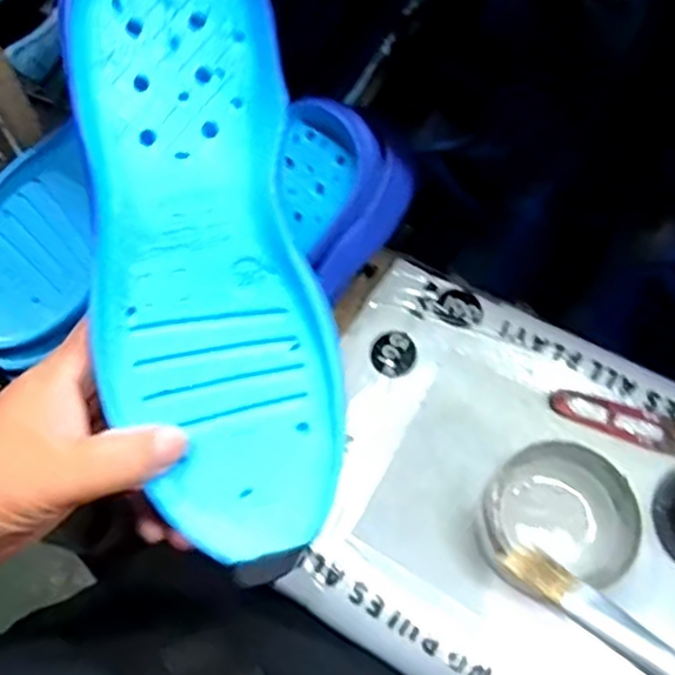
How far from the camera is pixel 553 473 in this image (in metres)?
0.468

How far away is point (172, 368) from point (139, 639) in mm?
142

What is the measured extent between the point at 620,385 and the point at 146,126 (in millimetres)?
378

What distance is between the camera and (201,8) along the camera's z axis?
0.904 ft

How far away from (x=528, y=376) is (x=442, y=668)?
0.192 metres

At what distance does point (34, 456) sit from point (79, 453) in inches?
0.84

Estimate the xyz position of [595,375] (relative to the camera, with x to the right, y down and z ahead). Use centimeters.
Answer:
(17.4, 2.5, 52.8)

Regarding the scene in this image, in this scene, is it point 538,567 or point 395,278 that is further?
point 395,278

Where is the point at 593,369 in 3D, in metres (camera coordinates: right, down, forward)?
(0.173, 0.021, 0.530)

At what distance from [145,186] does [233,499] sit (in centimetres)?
12.8

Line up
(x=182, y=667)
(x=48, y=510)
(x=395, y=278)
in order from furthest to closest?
(x=395, y=278)
(x=182, y=667)
(x=48, y=510)

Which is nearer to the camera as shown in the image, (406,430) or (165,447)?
(165,447)

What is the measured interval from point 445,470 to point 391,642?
11.0cm

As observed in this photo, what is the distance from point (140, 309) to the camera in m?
0.295

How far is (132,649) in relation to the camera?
346 mm

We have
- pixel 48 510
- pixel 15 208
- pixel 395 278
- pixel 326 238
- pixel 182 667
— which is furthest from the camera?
pixel 395 278

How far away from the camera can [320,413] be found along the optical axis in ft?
1.007

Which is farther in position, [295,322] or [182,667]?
[182,667]

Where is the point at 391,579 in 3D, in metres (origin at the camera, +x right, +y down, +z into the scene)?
(0.032, 0.149, 0.484)

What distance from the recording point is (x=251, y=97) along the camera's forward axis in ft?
0.929

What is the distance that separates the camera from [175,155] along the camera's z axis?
0.285 meters

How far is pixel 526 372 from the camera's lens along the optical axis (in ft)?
1.741

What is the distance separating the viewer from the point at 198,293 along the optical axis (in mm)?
298
